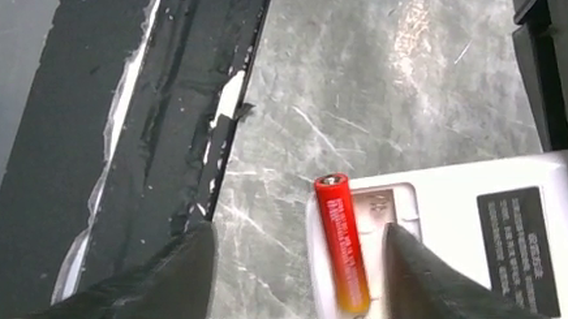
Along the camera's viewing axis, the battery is 0.14 m out.
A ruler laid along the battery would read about 0.04 m.
